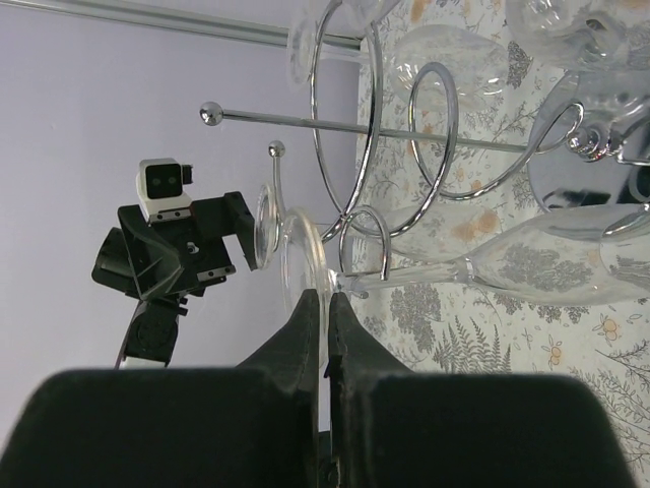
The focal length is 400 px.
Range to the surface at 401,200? 65.2 centimeters.
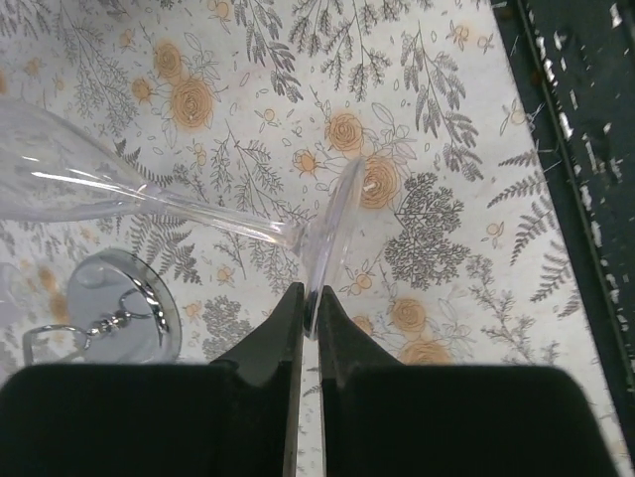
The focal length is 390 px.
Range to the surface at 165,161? 35.5 centimeters.
